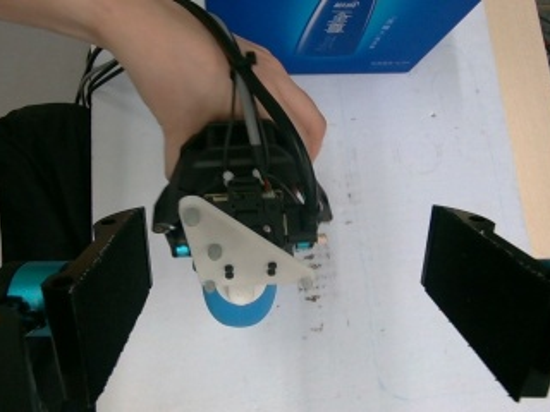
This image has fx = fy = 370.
**Question:** At what distance from the camera does the bottle at pixel 236,311 appear (centimetres)?
**Answer:** Approx. 24.1 cm.

**Question:** For the surface at 513,205 and the surface at 145,354, which is farther from the camera?
**Answer:** The surface at 513,205.

**Question:** Find the distance between the surface at 81,217 and the camera. In centimetres, please.
**Answer:** Approx. 43.9 cm.

**Question:** In this picture, how far from the camera is the surface at 549,225 (centimetres)?
**Answer:** Approx. 48.8 cm.

**Question:** Which has more distance from the camera: the surface at 184,284 or the surface at 492,175?
**Answer:** The surface at 492,175.

**Question:** Is the surface at 74,218 less than 20 cm out from the lens?
**Answer:** No.

**Question:** What is the Euclidean distance between the surface at 81,217 and the bottle at pixel 236,311 (centimetres)?
**Answer:** Approx. 29.5 cm.

